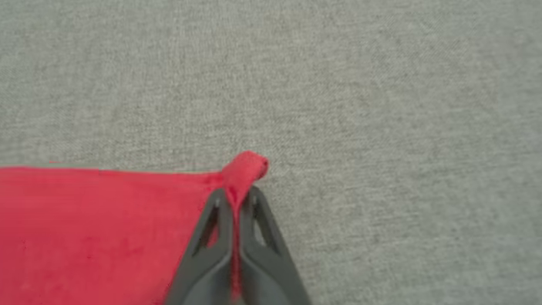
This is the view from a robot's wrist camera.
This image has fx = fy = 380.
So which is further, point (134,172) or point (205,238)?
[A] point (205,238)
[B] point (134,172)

B

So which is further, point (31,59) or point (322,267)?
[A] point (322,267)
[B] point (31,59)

B

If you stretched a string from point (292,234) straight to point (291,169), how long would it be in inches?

0.8 inches.

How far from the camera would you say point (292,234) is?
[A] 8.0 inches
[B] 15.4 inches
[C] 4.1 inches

C

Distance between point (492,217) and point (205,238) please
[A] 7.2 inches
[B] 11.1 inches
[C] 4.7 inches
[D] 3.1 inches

D

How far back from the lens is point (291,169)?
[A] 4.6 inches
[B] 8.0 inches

A

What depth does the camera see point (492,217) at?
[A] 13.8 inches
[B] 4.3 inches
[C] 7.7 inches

B

